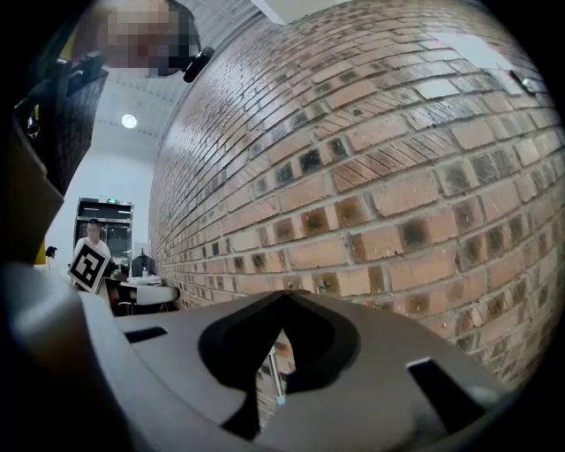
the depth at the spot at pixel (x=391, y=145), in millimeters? 170mm.
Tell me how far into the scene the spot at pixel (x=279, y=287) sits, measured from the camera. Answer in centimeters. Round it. I'd say 28cm.
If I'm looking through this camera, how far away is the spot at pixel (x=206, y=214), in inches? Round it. The camera is 20in from the spot at pixel (x=206, y=214).
